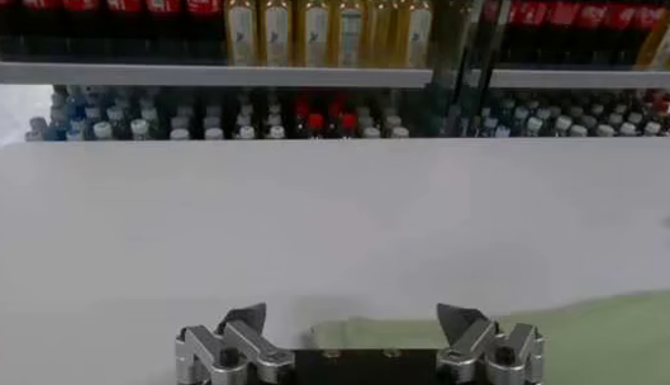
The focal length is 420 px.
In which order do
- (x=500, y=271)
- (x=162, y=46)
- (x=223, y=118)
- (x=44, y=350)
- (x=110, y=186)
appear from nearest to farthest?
(x=44, y=350) < (x=500, y=271) < (x=110, y=186) < (x=162, y=46) < (x=223, y=118)

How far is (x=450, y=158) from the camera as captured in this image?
17.47 inches

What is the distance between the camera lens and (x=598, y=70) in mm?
973

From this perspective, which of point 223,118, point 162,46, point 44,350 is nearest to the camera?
point 44,350

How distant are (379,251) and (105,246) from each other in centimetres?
20.3

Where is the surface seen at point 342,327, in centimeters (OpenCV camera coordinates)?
(0.5, 8.3, 25.3)

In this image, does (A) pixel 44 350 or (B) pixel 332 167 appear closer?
(A) pixel 44 350

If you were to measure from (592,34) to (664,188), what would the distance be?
666mm

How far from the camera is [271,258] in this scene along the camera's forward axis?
303mm

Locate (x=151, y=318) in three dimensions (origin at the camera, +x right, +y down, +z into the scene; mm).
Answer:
(-113, 78, 252)

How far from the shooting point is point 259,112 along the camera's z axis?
3.393 ft

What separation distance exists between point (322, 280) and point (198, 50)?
69.0cm

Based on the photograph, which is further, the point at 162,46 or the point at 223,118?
the point at 223,118

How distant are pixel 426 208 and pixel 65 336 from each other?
0.281 meters

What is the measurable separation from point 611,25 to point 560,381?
3.226ft

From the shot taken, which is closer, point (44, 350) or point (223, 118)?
point (44, 350)

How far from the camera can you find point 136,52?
80.7 centimetres

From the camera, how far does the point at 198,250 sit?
0.305 m

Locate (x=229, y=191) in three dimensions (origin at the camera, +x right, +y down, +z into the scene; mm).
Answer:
(-93, 0, 367)

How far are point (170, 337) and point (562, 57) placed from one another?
1.045 m

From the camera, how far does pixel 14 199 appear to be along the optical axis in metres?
0.336

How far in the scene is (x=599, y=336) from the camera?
262 millimetres

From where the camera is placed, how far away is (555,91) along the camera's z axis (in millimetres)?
1240
